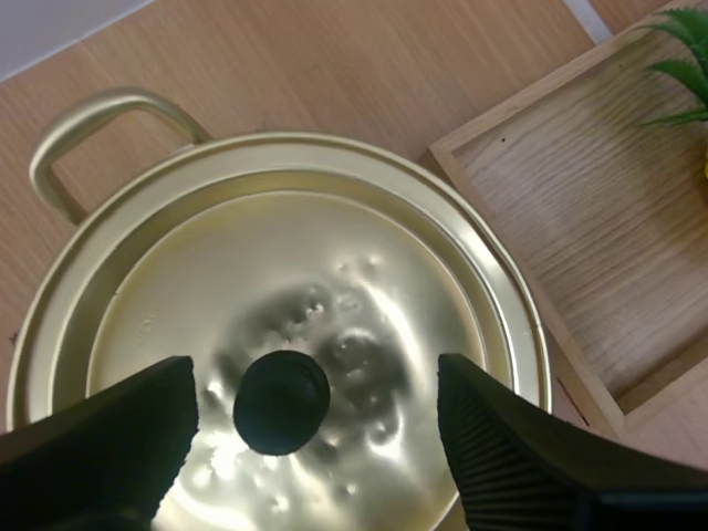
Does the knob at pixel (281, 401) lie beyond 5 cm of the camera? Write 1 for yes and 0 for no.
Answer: 1
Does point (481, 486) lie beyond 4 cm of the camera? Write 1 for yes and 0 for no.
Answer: 1
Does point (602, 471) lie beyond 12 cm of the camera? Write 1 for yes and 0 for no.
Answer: 0
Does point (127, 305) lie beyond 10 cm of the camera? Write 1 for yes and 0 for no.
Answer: 1
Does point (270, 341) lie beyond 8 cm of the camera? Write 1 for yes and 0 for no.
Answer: 1
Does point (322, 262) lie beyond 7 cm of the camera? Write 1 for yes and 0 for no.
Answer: 1
